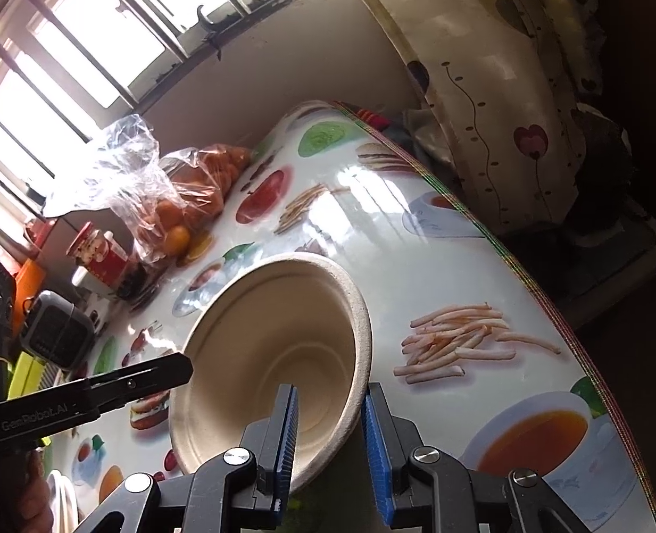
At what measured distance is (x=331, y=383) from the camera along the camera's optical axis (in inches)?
6.64

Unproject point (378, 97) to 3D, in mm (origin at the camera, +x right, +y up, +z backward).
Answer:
(98, 337, -581)

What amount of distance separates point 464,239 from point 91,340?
0.604 metres

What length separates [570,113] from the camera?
30.7 cm

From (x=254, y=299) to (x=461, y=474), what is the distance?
15.3 centimetres

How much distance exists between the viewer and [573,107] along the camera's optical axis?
30.8cm

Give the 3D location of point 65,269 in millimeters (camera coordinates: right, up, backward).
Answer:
(-722, 19, -692)

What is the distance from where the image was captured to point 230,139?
1.928ft

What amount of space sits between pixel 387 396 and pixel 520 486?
97 millimetres

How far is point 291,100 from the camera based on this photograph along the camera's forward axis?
56.4cm

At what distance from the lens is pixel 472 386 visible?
127 mm

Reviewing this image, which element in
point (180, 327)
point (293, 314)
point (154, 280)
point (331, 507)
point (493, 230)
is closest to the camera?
point (331, 507)

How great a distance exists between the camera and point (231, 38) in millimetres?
477

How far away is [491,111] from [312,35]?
0.372 metres

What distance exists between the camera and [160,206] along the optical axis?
0.408 meters

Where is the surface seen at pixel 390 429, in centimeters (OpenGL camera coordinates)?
(1.9, -4.7, -8.6)

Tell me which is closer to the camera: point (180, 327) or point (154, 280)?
point (180, 327)

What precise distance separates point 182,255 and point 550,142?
489 millimetres

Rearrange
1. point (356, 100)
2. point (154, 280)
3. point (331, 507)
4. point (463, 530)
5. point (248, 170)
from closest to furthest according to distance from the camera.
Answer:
1. point (463, 530)
2. point (331, 507)
3. point (154, 280)
4. point (248, 170)
5. point (356, 100)

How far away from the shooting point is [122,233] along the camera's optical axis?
23.57 inches

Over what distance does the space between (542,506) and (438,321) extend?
0.373ft

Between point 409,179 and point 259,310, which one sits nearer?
point 259,310

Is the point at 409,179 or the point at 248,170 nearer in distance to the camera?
the point at 409,179
